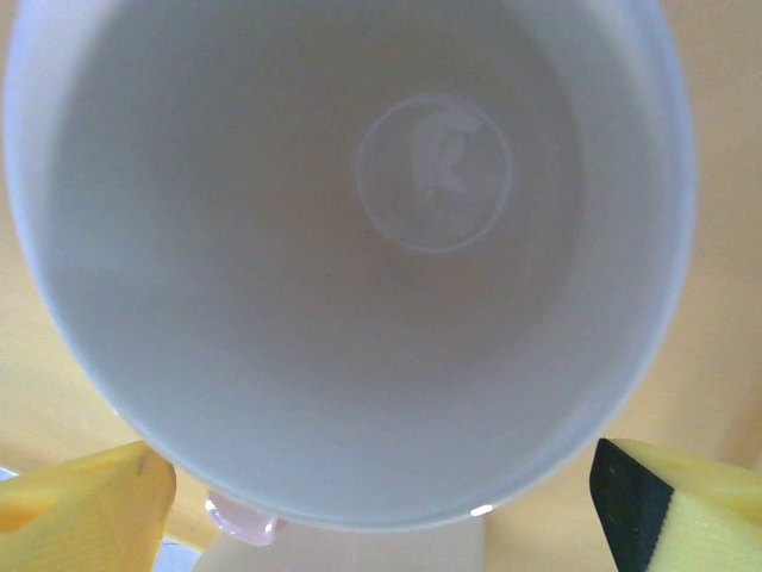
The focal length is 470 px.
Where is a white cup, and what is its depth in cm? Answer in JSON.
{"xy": [268, 268], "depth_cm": 10.3}
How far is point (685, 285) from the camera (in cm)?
13.3
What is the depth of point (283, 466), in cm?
7.1
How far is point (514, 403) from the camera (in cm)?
6.1
